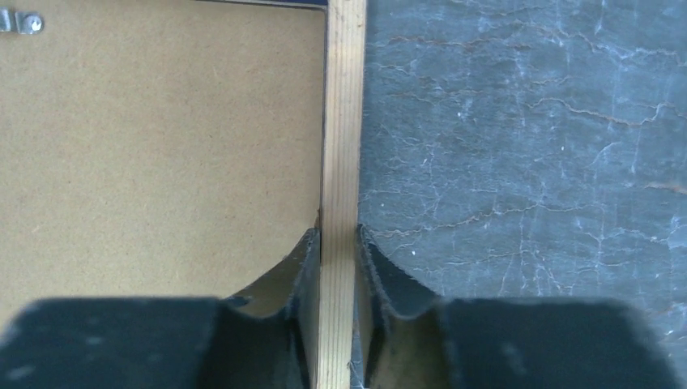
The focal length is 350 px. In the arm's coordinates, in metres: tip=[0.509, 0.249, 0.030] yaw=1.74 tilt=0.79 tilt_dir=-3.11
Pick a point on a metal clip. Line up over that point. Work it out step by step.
Metal clip: pixel (22, 23)
Spot straight below the gripper: (335, 230)
Offset right in the picture ≈ -0.120 m
Offset up in the picture ≈ 0.084 m
Picture right, in the arm's axes = (cos(yaw), sin(yaw)) = (cos(1.74), sin(1.74)) = (-0.168, 0.986)
Picture up, in the arm's axes = (-sin(yaw), cos(yaw)) = (-0.986, -0.168)
Move = offset right × picture right + offset up × picture up = -0.120 × (-0.168, 0.986) + 0.084 × (-0.986, -0.168) = (-0.063, -0.132) m
New position = tip + move = (0.509, 0.249) + (-0.063, -0.132) = (0.446, 0.117) m
Distance to move = √((-0.063)² + (-0.132)²) = 0.146 m
Lined up before the move (within 0.02 m)? 0.146 ≥ 0.02, so no
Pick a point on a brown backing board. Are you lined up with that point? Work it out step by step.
Brown backing board: pixel (160, 92)
Spot straight below the gripper: (335, 230)
Offset right in the picture ≈ -0.073 m
Offset up in the picture ≈ 0.060 m
Picture right, in the arm's axes = (cos(yaw), sin(yaw)) = (cos(1.74), sin(1.74)) = (-0.168, 0.986)
Picture up, in the arm's axes = (-sin(yaw), cos(yaw)) = (-0.986, -0.168)
Move = offset right × picture right + offset up × picture up = -0.073 × (-0.168, 0.986) + 0.060 × (-0.986, -0.168) = (-0.047, -0.082) m
New position = tip + move = (0.509, 0.249) + (-0.047, -0.082) = (0.462, 0.167) m
Distance to move = √((-0.047)² + (-0.082)²) = 0.095 m
Lined up (within 0.02 m)? 0.095 ≥ 0.02, so no
